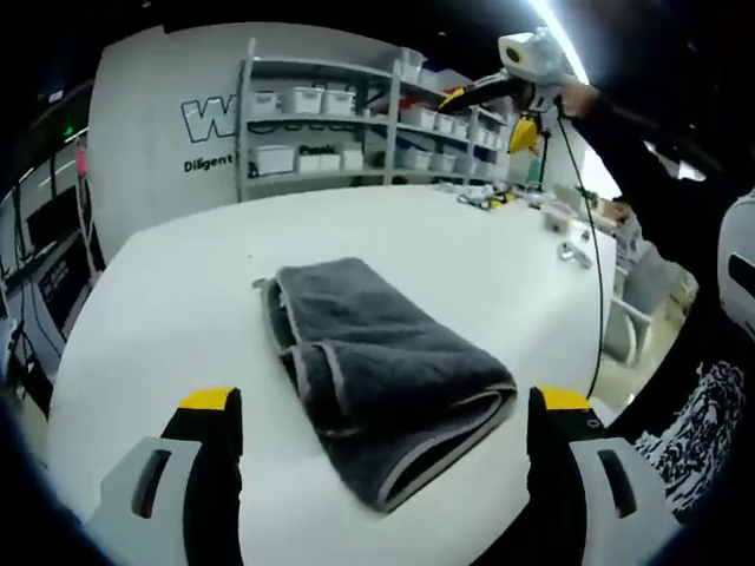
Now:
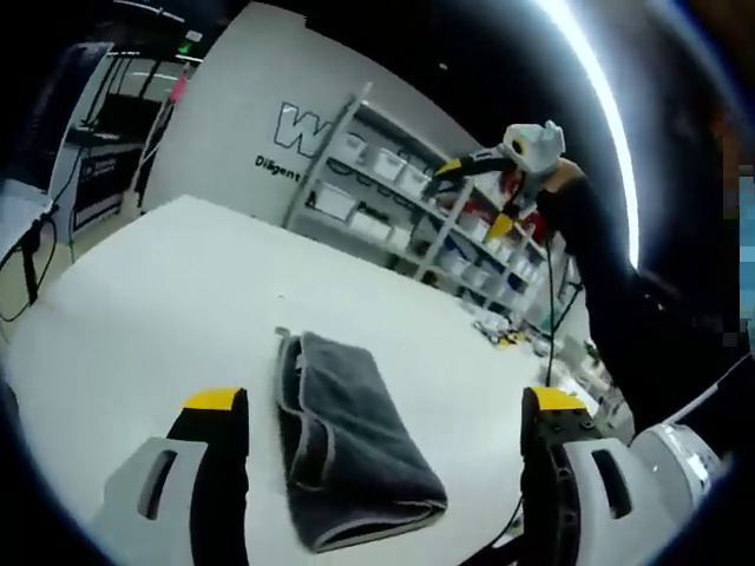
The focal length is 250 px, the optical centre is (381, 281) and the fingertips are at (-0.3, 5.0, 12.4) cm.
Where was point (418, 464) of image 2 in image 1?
[459, 347]
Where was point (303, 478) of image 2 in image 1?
[326, 422]
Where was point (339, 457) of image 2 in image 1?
[353, 378]
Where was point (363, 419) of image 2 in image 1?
[374, 325]
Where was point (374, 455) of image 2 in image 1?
[399, 357]
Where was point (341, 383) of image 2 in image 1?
[335, 300]
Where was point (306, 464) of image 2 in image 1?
[315, 401]
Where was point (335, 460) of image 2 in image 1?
[347, 382]
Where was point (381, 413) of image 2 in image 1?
[392, 310]
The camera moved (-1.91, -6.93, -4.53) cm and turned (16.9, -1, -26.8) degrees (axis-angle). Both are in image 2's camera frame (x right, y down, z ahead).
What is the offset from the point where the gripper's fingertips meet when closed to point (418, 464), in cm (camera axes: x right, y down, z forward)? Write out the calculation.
In image 1: (459, 347)
Lens distortion: too large to triangulate
Estimated depth ~ 25.0 cm
Right of the camera ~ 4.6 cm
Down from the camera ~ 22.8 cm
Offset = (right, down, depth) - fingertips = (4.6, 22.8, 25.0) - (-0.3, 5.0, 12.4) = (4.9, 17.8, 12.6) cm
Is that point where the fingertips would close? no
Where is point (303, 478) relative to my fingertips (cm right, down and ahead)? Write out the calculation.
In image 1: (326, 422)
Lens distortion: too large to triangulate
Estimated depth ~ 17.9 cm
Right of the camera ~ -7.6 cm
Down from the camera ~ 19.1 cm
Offset = (right, down, depth) - fingertips = (-7.6, 19.1, 17.9) - (-0.3, 5.0, 12.4) = (-7.3, 14.1, 5.5) cm
Is that point where the fingertips would close? no
